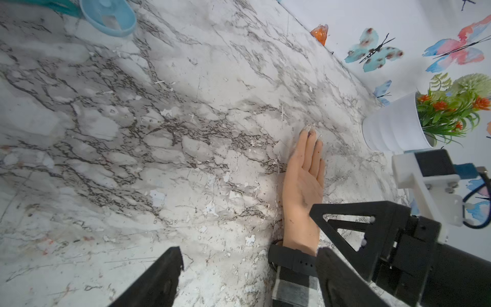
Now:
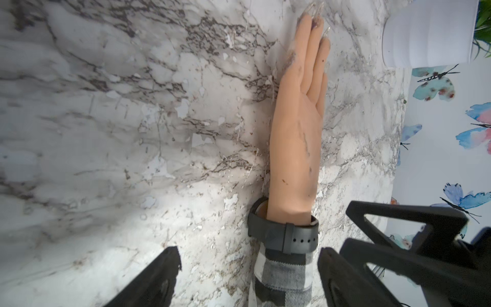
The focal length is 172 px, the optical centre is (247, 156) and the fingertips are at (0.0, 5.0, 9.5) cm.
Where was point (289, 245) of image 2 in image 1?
[297, 265]
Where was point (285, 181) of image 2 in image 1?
[291, 220]
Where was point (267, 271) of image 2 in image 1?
[280, 288]
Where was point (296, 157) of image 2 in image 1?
[296, 204]
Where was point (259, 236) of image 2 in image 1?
[276, 260]
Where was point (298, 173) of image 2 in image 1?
[300, 216]
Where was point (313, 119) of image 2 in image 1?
[313, 186]
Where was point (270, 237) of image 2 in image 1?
[283, 258]
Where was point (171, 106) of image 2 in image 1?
[221, 175]
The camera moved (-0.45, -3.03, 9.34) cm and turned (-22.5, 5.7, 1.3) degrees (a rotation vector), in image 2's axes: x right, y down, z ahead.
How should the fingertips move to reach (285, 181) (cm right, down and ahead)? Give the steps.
Same point in image 1: (291, 220)
Lens distortion: small, but non-square pixels can throw off triangulation
Depth by eye: about 14.8 cm
Right of the camera: about 3.3 cm
Down from the camera: about 2.0 cm
Offset = (right, down, depth) - fingertips = (3.3, 2.0, 14.8) - (0.0, 5.0, 9.5) = (3.3, -3.0, 5.3) cm
Is that point where the fingertips would close? no
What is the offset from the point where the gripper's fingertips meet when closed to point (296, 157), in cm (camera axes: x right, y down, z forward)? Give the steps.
Same point in image 1: (296, 204)
Lens distortion: small
Corrected for the turn = (296, 204) rotated by (22.5, -5.7, -1.3) degrees = (277, 134)
Disparity in y = 134 - 157 = -23 px
Pixels from centre = 134 - 156 = -22 px
Depth = (focal length * move down - pixels from centre * move ahead) / disparity = (172 * (-3.03) - (-22) * 9.34) / (-23) = (-521.16 - (-205.48)) / (-23) = -315.68 / (-23) = 13.7 cm
Right of the camera = (x - centre x) * depth / focal length = (296 - 247) * 13.7 / 172 = 3.9 cm
Down from the camera = (y - centre y) * depth / focal length = (157 - 156) * 13.7 / 172 = 0.1 cm
Offset = (right, down, depth) - fingertips = (3.9, 0.1, 13.7) - (0.0, 5.0, 9.5) = (3.9, -4.9, 4.2) cm
Is that point where the fingertips would close? no
